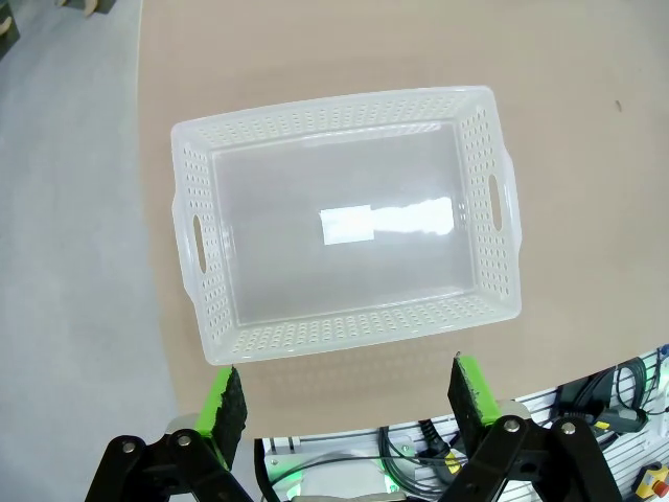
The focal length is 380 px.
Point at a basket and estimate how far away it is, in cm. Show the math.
Position in the image: (335, 105)
Edge pixels: (328, 98), (366, 346)
Size in pixels = √((366 − 328)² + (346 − 98)²) = 251 px
Actual size ≈ 21.4 cm
Distance from the camera = focal length × actual size ÷ size in pixels = 380 × 21.4 ÷ 251 = 32.4 cm
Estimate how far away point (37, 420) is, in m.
1.186
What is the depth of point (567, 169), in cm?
38.6
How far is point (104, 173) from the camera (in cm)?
112.9
